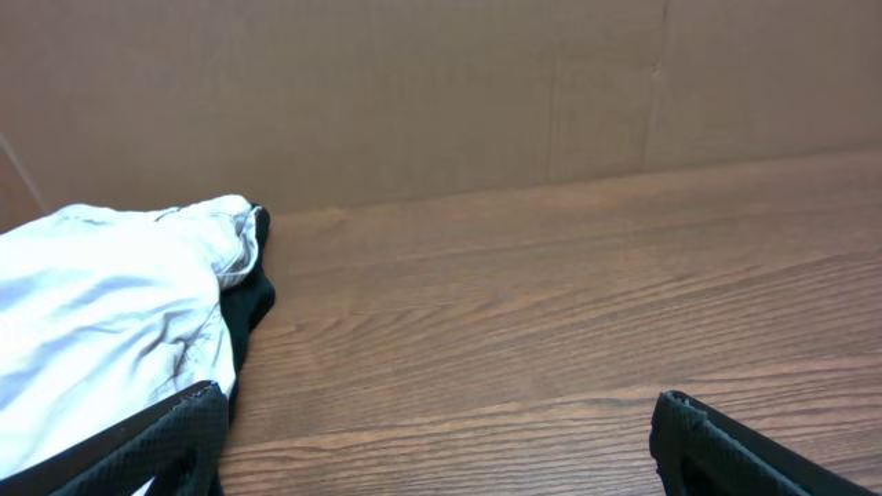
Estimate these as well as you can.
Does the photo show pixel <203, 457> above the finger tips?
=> No.
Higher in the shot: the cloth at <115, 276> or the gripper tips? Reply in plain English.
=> The cloth at <115, 276> is higher in the shot.
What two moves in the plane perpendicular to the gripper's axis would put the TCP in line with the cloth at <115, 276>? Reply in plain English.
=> The in-plane displacement from the gripper axis to the cloth at <115, 276> amounts to 23.4cm to the left and 8.4cm down.
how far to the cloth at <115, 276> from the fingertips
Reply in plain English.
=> Measured at the fingertips, my distance to the cloth at <115, 276> is 32.2cm.
